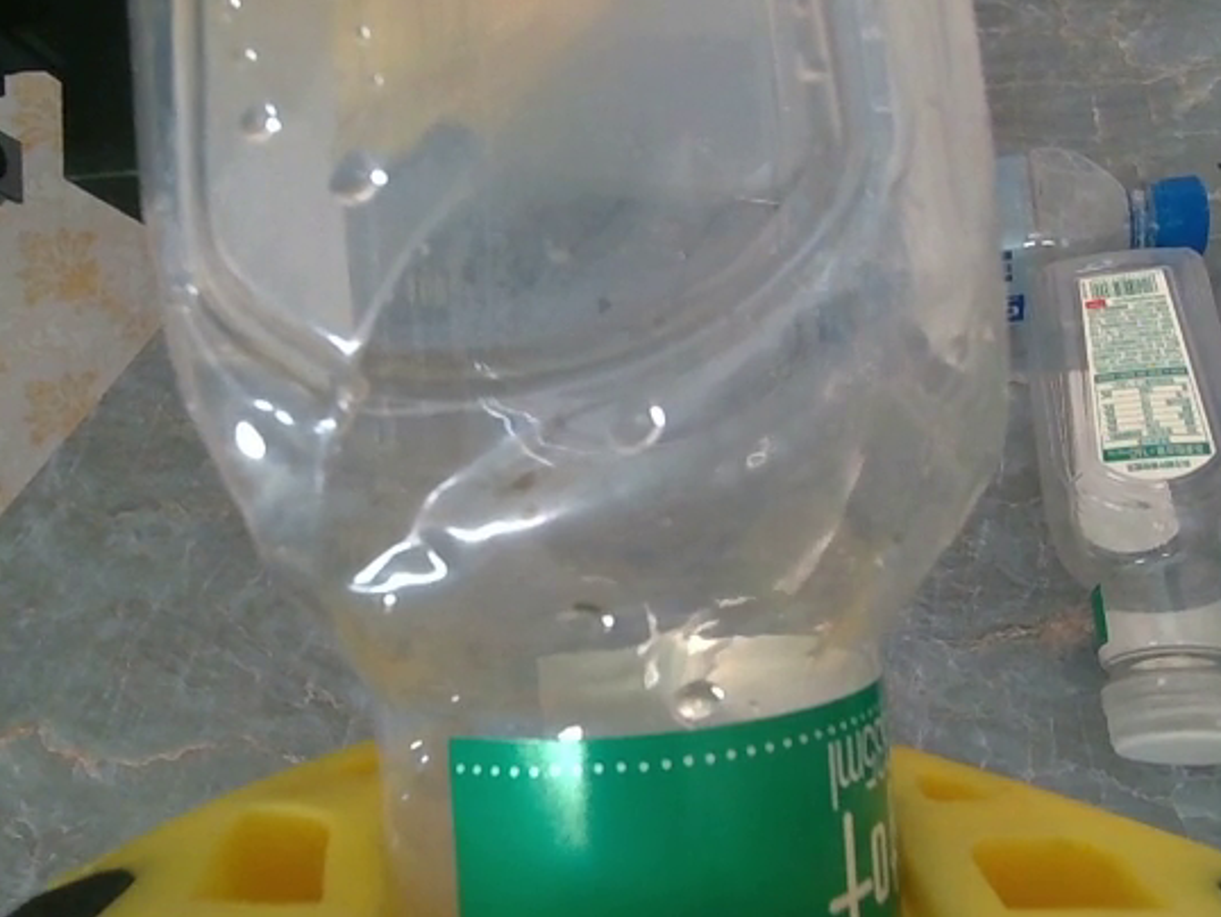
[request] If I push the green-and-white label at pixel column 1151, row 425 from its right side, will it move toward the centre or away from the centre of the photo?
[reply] toward the centre
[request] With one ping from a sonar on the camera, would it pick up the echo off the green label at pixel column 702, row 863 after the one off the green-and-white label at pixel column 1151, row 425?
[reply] no
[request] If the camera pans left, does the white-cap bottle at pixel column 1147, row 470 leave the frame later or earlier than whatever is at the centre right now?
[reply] earlier
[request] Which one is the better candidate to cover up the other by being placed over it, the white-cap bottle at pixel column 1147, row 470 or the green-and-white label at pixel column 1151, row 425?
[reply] the white-cap bottle
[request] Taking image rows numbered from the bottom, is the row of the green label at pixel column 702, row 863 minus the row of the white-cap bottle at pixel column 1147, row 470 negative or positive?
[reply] negative
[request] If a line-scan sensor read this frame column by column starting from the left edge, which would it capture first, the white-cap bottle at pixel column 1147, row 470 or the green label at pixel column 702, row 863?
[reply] the green label
